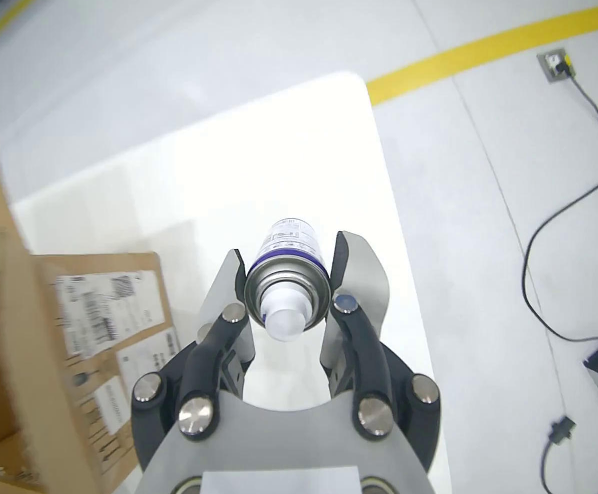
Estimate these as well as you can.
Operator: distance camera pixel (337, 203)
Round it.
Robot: approx. 30 centimeters
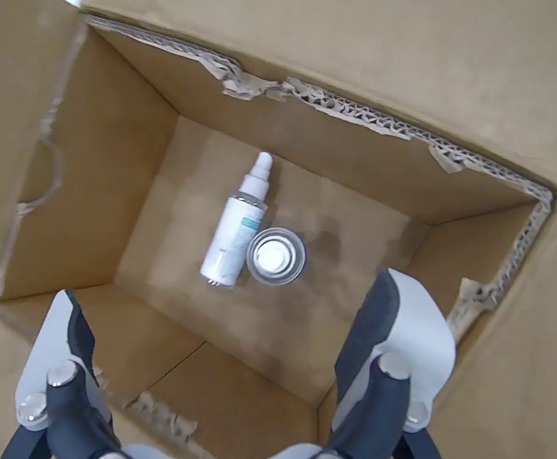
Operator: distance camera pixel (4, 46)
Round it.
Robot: approx. 16 centimeters
